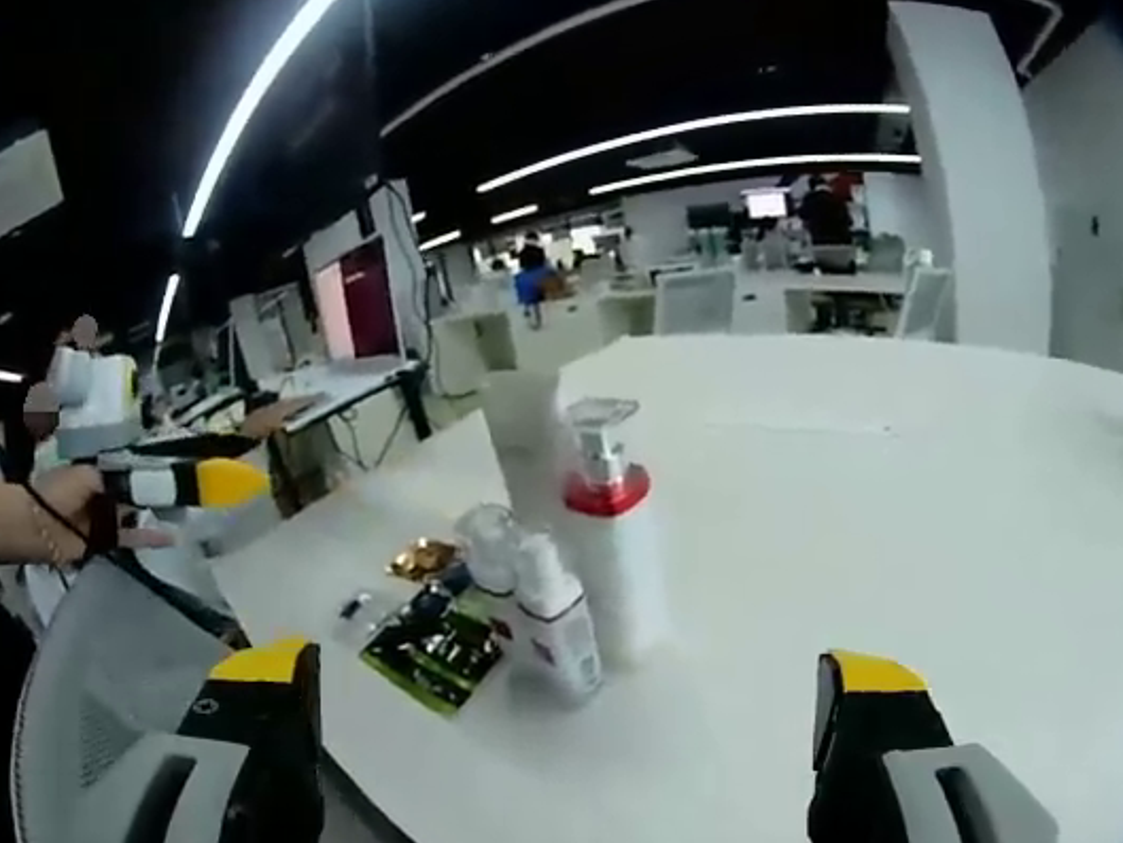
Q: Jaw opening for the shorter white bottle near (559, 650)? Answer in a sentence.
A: To fit around the shorter white bottle near (559, 650), the fingers should spread 3.5 cm.
